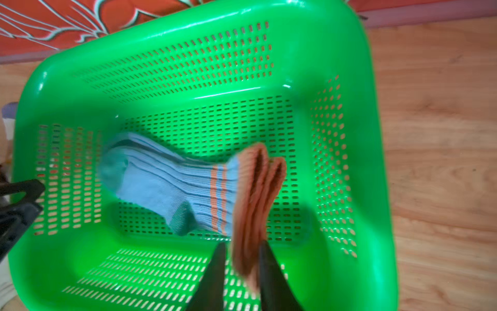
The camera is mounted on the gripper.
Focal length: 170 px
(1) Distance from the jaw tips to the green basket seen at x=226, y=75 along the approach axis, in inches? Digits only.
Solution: 6.7
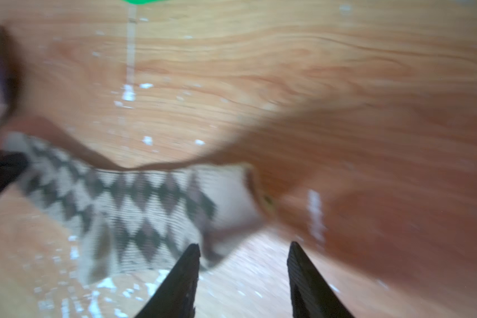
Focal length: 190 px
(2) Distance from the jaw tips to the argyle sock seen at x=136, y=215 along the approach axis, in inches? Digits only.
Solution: 2.0
